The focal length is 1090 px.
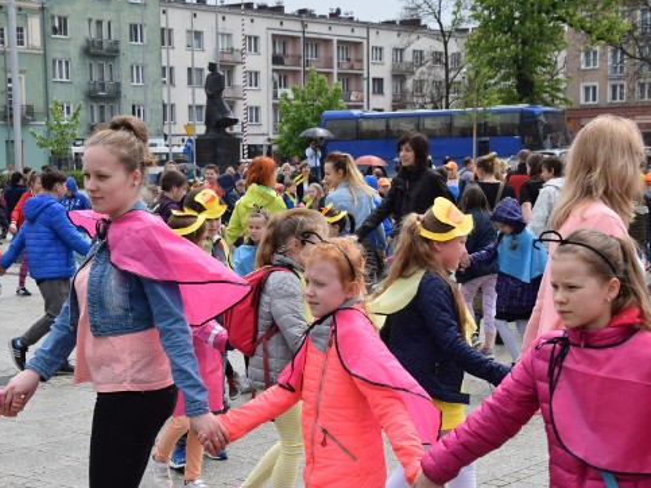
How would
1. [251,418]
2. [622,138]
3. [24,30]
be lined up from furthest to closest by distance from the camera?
[24,30] → [622,138] → [251,418]

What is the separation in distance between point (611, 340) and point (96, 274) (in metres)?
1.91

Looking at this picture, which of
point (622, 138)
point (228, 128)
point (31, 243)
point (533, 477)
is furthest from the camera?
point (228, 128)

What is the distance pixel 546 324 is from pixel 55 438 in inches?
166

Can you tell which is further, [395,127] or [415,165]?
[395,127]

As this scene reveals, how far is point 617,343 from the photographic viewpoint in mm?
3193

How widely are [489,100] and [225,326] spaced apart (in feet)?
111

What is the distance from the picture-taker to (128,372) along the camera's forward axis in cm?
401

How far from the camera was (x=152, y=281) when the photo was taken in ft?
13.1

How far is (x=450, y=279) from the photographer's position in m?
5.37

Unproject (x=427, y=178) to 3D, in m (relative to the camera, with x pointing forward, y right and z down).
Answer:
(9.49, 0.88, -0.56)

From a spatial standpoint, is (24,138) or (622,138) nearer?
(622,138)

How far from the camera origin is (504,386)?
345 cm

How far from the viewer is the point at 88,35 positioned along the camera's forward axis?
7595cm

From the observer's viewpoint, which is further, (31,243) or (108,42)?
(108,42)

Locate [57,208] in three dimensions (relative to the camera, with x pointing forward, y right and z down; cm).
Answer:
(1029, -254, -34)

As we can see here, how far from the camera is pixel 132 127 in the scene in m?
4.75

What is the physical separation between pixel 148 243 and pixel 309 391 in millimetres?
876

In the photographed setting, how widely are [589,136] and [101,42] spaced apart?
74.5 metres

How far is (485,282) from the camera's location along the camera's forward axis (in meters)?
10.9

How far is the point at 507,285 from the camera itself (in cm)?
969

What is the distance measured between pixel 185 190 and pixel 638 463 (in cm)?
825

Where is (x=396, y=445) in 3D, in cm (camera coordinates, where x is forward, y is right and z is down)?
(384, 25, 71)
